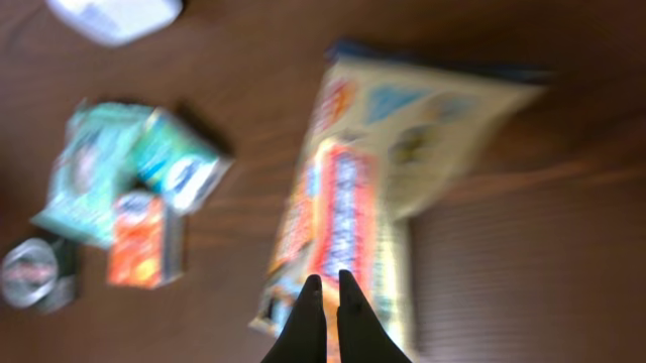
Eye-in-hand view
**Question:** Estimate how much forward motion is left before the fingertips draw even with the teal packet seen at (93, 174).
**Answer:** Still 18.0 centimetres.

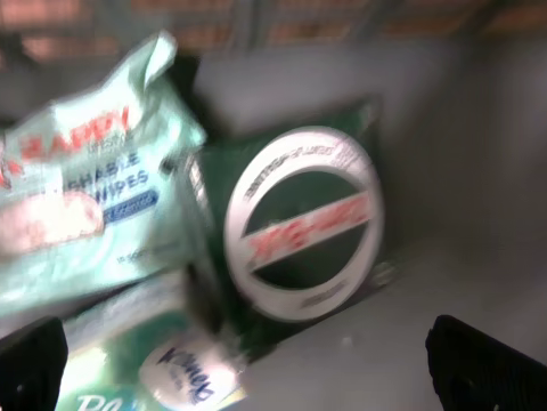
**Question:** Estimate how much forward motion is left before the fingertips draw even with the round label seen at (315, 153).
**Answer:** Still 3.6 centimetres.

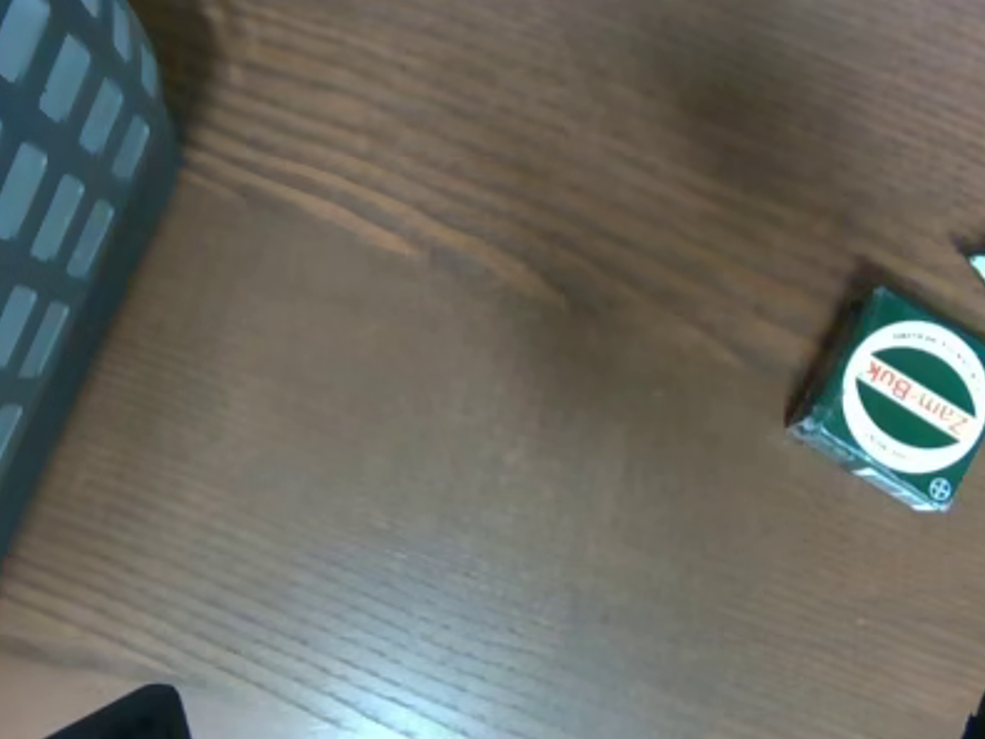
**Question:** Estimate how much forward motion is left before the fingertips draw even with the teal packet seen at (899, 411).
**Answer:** Still 20.1 centimetres.

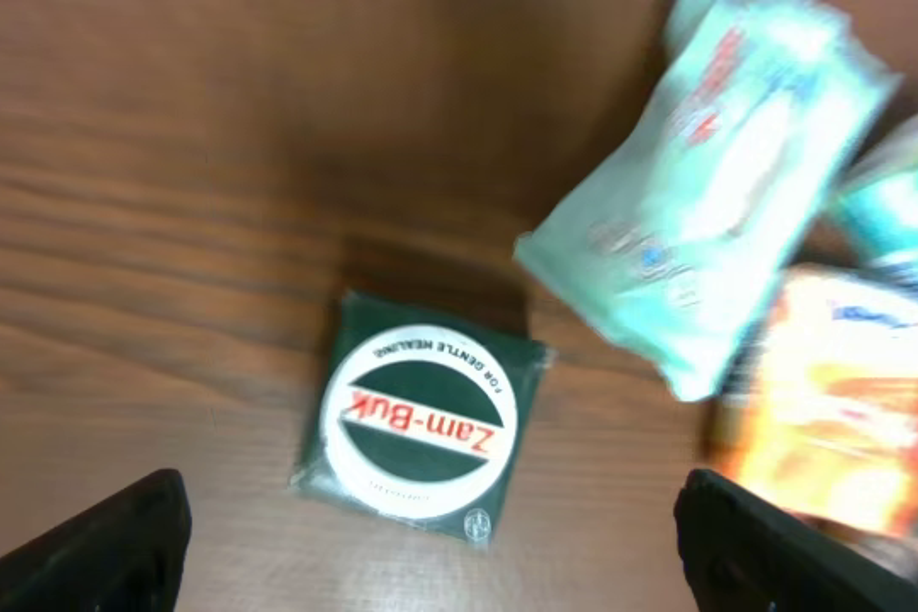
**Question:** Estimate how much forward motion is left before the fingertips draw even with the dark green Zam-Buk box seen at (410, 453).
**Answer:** Still 5.5 centimetres.

